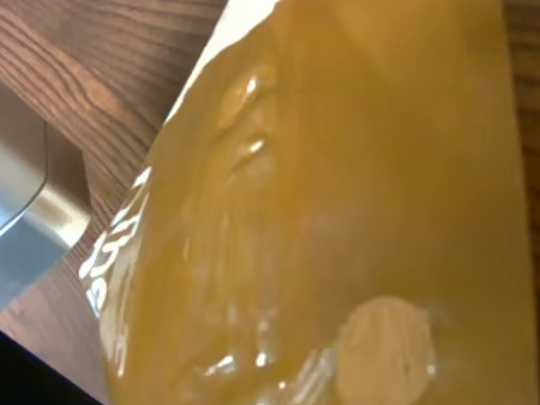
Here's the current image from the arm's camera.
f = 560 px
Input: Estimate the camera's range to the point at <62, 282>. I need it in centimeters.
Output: about 30.9cm
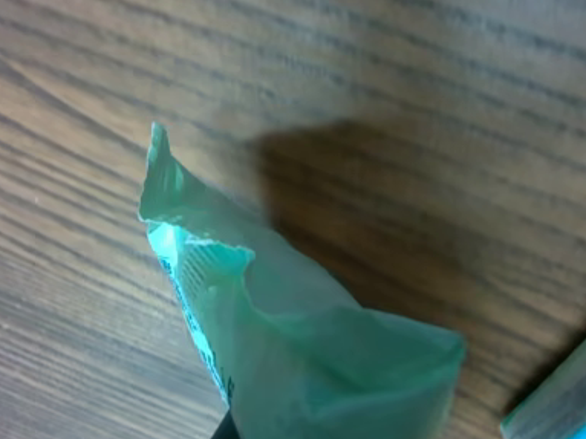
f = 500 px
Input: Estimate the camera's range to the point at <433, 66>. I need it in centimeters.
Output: about 11.4cm
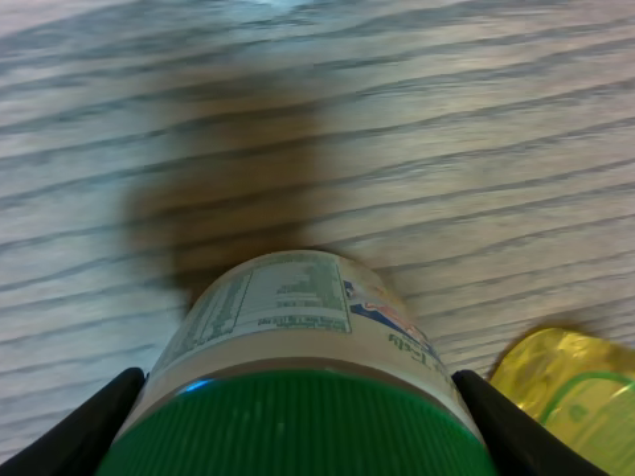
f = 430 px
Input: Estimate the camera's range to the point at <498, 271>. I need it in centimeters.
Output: about 13.4cm
